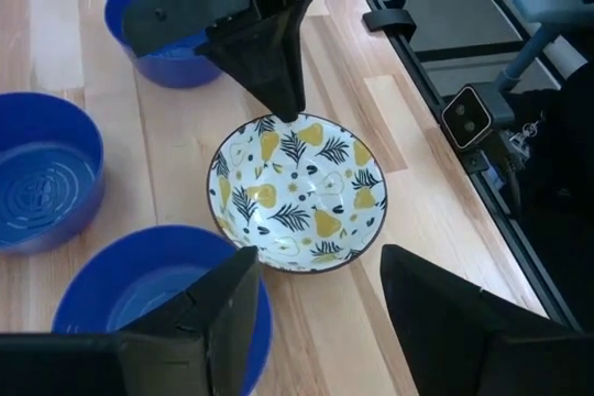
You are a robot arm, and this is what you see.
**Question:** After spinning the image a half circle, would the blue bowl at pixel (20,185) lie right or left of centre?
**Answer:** right

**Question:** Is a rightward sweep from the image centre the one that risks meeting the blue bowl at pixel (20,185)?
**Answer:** no

